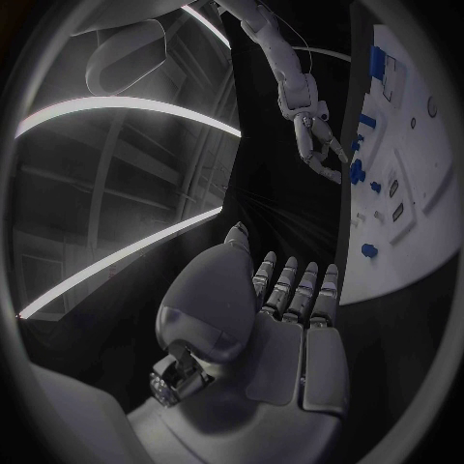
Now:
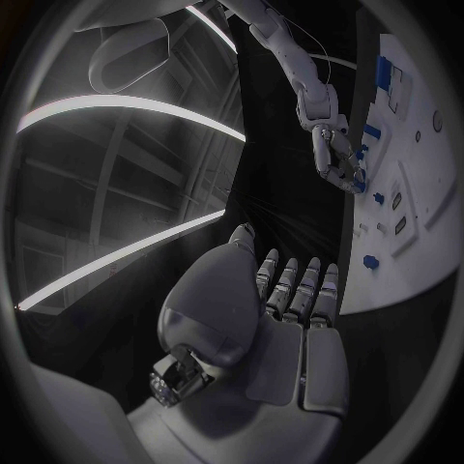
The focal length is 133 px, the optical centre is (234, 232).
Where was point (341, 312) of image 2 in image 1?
[341, 303]
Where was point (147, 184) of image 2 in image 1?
[143, 184]
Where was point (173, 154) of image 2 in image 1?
[169, 152]
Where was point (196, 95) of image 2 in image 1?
[191, 92]
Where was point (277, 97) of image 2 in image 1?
[272, 91]
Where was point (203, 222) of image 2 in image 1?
[200, 220]
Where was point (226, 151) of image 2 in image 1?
[222, 147]
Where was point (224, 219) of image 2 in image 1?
[222, 216]
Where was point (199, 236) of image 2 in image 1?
[197, 233]
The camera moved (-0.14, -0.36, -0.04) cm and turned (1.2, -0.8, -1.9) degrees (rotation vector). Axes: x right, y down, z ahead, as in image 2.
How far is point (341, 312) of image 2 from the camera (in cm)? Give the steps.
In image 1: (341, 303)
Lens distortion: too large to triangulate
Estimated depth ≈ 17.2 cm
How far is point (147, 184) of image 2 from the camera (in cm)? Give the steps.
In image 1: (143, 184)
Lens distortion: too large to triangulate
Estimated depth ≈ 186.2 cm
